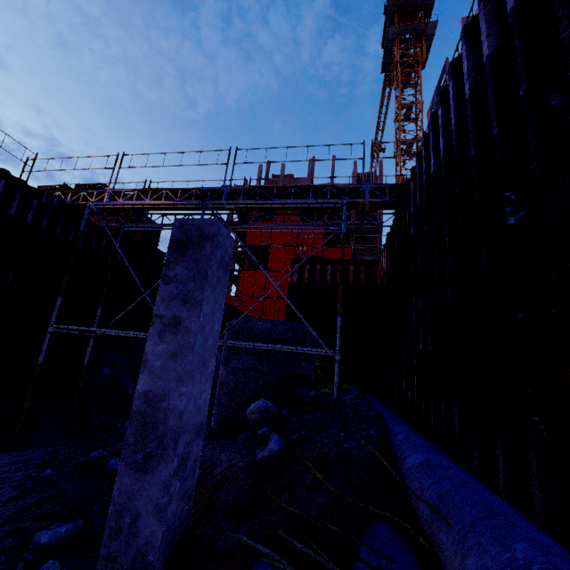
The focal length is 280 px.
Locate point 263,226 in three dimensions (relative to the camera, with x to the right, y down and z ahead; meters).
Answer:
(-0.72, -1.93, 9.45)

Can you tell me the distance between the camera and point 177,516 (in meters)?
2.94

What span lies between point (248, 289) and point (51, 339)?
102 feet

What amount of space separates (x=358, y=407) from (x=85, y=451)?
7039mm

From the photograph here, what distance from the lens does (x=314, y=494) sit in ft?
11.2

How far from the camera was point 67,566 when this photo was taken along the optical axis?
365cm

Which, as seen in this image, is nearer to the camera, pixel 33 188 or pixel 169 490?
pixel 169 490

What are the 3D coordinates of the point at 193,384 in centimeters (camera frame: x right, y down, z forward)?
(-101, 109, 314)

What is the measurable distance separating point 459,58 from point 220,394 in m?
9.85

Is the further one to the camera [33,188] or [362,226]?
[33,188]

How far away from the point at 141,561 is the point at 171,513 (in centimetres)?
41

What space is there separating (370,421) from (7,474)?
745 cm

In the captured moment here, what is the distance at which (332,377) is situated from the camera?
34.9 ft

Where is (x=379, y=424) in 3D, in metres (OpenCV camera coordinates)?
(1.70, 2.50, 5.11)

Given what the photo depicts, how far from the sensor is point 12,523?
4.39 metres

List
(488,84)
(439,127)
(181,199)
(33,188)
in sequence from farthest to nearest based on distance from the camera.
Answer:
(33,188), (181,199), (439,127), (488,84)

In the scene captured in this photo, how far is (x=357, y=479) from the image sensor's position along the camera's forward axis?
140 inches

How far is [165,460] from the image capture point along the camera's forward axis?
2863 mm

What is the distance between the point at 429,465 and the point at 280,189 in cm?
728

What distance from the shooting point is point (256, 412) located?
6.05m

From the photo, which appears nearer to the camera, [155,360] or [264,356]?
[155,360]

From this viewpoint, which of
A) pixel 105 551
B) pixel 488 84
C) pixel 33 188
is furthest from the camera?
pixel 33 188

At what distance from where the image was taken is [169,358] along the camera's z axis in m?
3.15
